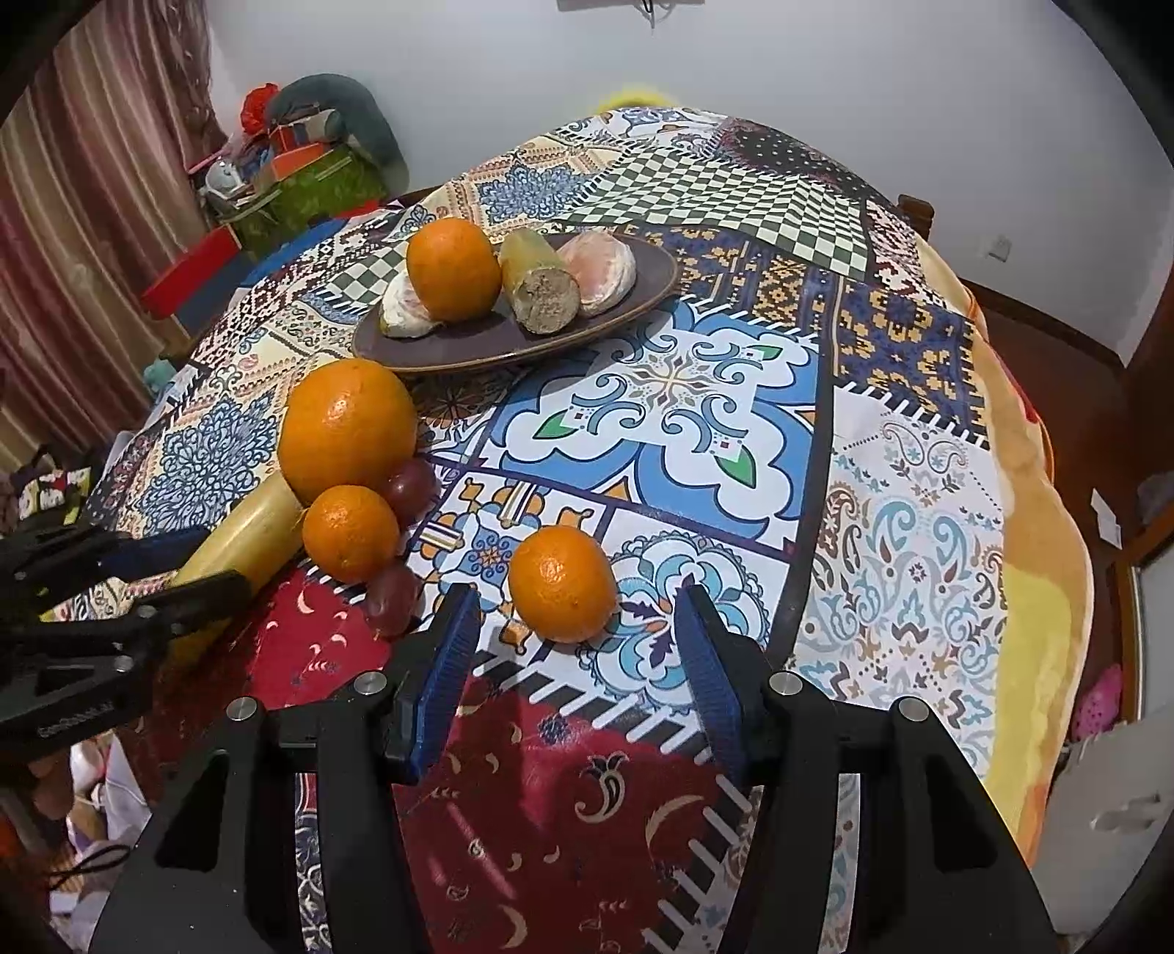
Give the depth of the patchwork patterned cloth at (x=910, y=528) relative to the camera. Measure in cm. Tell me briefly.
14.5 cm.

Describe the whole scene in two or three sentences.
Fruit is set out on a surface covered with a colourful patchwork-patterned cloth, with some pieces on a dark plate and others lying loose. Black gripper jaws with blue pads reach in from the bottom, and another gripper is visible on the left. Behind are a pale wall, a striped curtain and a pile of assorted items.

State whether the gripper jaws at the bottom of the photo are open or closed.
The gripper jaws at the bottom are open.

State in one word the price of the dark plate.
Unknown

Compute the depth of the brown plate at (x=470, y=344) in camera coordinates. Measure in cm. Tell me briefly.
Estimated at 23.1 cm.

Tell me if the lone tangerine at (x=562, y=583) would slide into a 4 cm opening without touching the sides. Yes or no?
Yes

